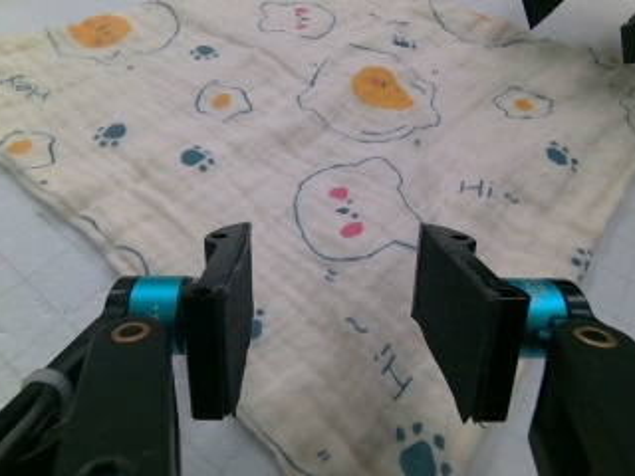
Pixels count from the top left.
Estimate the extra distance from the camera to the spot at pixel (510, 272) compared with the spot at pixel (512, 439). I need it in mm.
39 mm

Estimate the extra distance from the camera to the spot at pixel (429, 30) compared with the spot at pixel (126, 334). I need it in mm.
222 mm

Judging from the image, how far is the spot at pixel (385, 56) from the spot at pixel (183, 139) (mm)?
137 mm

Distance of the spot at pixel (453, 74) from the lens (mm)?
254 mm

